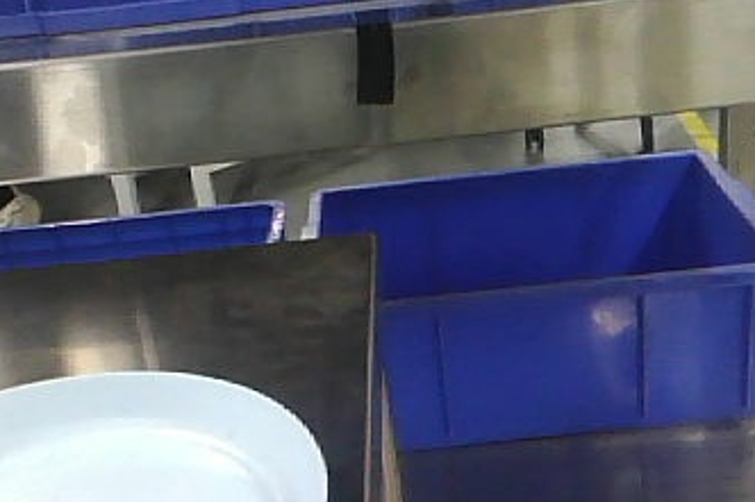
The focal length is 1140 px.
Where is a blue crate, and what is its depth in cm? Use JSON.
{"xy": [581, 298], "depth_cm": 106.5}
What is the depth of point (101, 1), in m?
0.67
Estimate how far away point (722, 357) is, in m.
1.10
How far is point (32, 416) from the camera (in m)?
0.40
